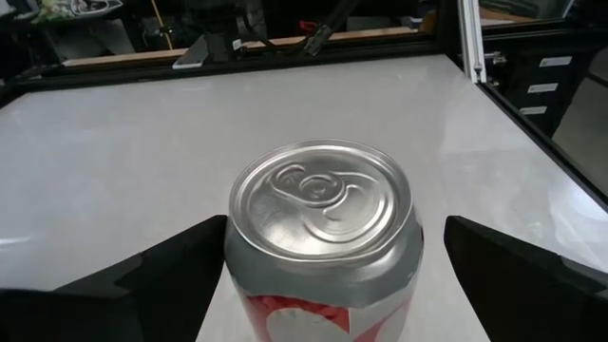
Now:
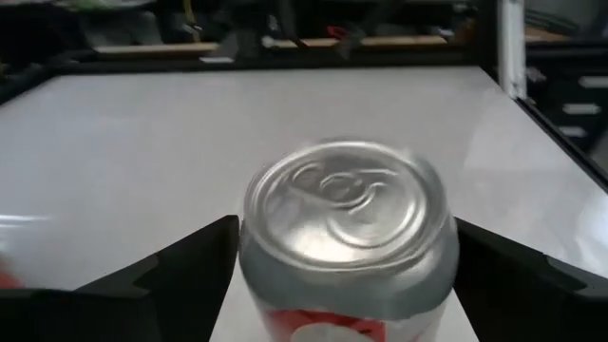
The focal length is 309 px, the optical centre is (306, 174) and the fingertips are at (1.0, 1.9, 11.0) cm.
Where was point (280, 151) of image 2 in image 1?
[256, 152]
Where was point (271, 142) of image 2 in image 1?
[246, 144]
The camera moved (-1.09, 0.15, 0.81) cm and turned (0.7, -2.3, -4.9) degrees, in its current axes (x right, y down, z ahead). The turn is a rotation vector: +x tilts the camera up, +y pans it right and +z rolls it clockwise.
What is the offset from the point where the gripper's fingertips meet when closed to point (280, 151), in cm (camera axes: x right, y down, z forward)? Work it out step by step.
Same point in image 1: (256, 152)
Lens distortion: small
Corrected for the turn = (256, 152) rotated by (-0.7, 2.3, 4.9) degrees = (271, 152)
Shift in x = 271 - 280 = -9 px, too small to triangulate
Depth: about 32.9 cm
Right of the camera = (x - centre x) * depth / focal length = (280 - 306) * 32.9 / 309 = -2.8 cm
Down from the camera = (y - centre y) * depth / focal length = (151 - 174) * 32.9 / 309 = -2.4 cm
From the fingertips = (right, down, depth) - fingertips = (-2.8, -2.4, 32.9) - (1.0, 1.9, 11.0) = (-3.8, -4.3, 21.9) cm
Would closing now pinch that exact spot? no
